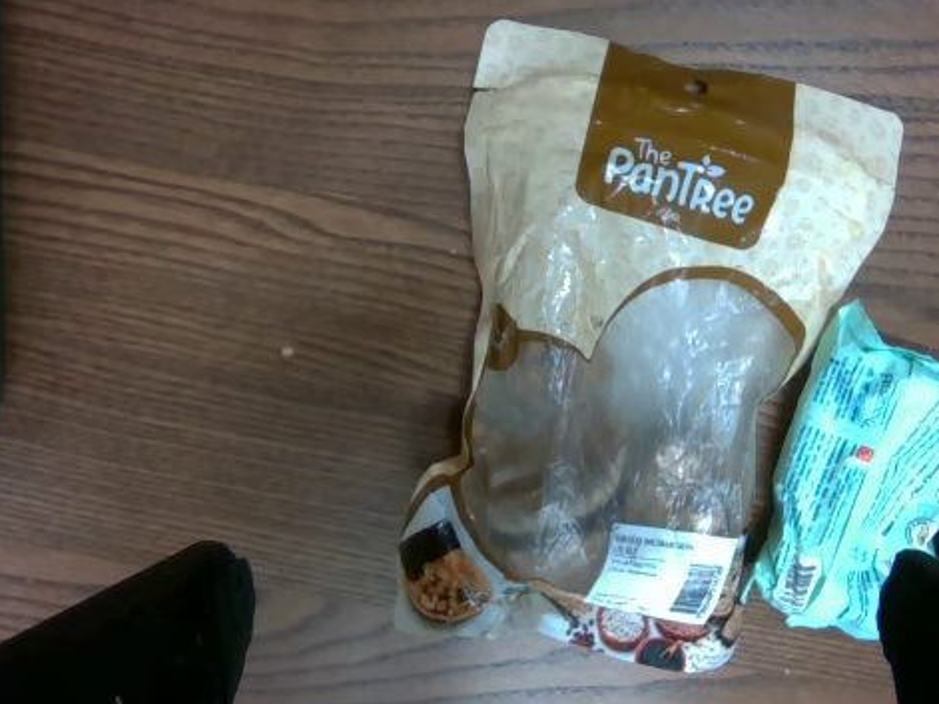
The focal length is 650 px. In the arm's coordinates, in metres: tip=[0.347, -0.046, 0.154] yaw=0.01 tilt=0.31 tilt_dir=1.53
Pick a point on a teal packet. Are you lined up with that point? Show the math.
Teal packet: pixel (906, 427)
Where the gripper would land: (548, 401)
Error right in the picture ≈ 0.125 m
Error up in the picture ≈ -0.010 m
Picture right, in the arm's axes = (cos(yaw), sin(yaw)) = (cos(0.01), sin(0.01)) = (1.000, 0.010)
Picture up, in the arm's axes = (-sin(yaw), cos(yaw)) = (-0.010, 1.000)
Move = error right × picture right + error up × picture up = 0.125 × (1.000, 0.010) + (-0.010) × (-0.010, 1.000) = (0.125, -0.009) m
Target = tip + move = (0.347, -0.046) + (0.125, -0.009) = (0.472, -0.055) m
Length of the move = √(0.125² + (-0.009)²) = 0.125 m
Lined up (within 0.02 m)? 0.125 ≥ 0.02, so no
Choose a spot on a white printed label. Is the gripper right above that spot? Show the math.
White printed label: pixel (662, 577)
Where the gripper would land: (548, 401)
Error right in the picture ≈ 0.041 m
Error up in the picture ≈ -0.064 m
Picture right, in the arm's axes = (cos(yaw), sin(yaw)) = (cos(0.01), sin(0.01)) = (1.000, 0.010)
Picture up, in the arm's axes = (-sin(yaw), cos(yaw)) = (-0.010, 1.000)
Move = error right × picture right + error up × picture up = 0.041 × (1.000, 0.010) + (-0.064) × (-0.010, 1.000) = (0.042, -0.064) m
Target = tip + move = (0.347, -0.046) + (0.042, -0.064) = (0.389, -0.110) m
Length of the move = √(0.042² + (-0.064)²) = 0.077 m
Lined up (within 0.02 m)? 0.077 ≥ 0.02, so no
